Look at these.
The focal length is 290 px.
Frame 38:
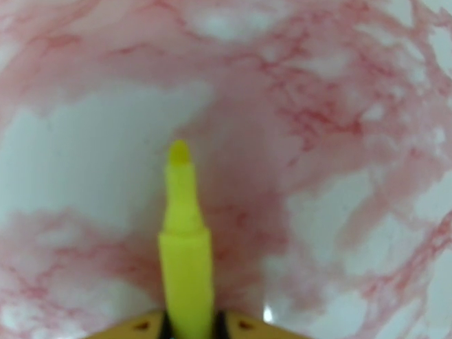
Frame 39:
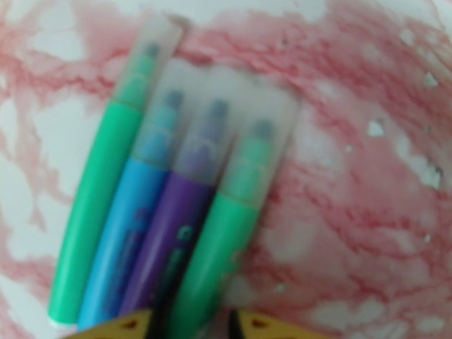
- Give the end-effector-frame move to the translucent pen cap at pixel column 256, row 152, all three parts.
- right by 1.6 centimetres, up by 5.3 centimetres, forward by 2.4 centimetres
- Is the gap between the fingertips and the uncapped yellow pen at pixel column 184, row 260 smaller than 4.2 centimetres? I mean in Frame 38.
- yes
